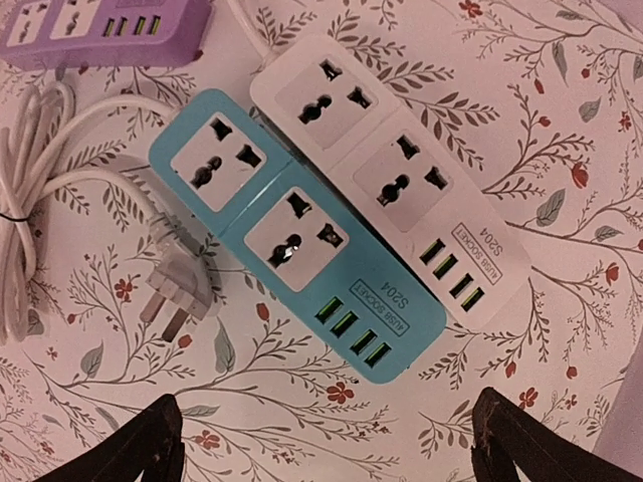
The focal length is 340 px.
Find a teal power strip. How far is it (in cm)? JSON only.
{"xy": [365, 305], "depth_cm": 14.7}
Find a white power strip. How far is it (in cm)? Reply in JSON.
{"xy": [340, 115], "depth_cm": 14.3}
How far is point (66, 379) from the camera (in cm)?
17.9
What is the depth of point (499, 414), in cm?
7.6
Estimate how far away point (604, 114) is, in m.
0.173
